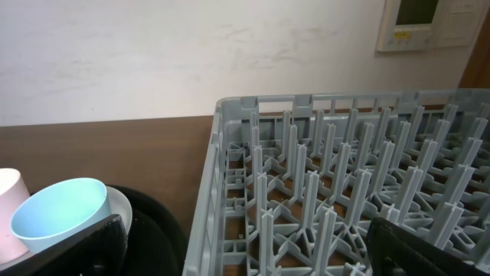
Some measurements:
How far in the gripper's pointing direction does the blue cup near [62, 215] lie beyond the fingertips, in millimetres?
128 mm
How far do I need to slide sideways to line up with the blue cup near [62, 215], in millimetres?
190 mm to the left
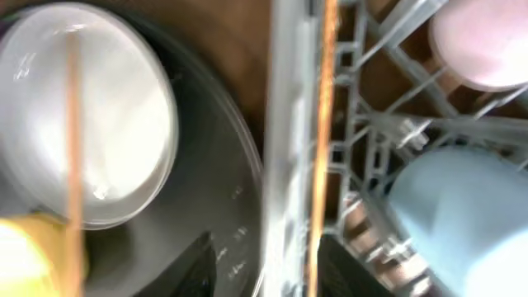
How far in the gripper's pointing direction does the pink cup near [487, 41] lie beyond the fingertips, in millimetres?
66 mm
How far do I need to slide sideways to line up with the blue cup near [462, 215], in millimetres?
87 mm to the right
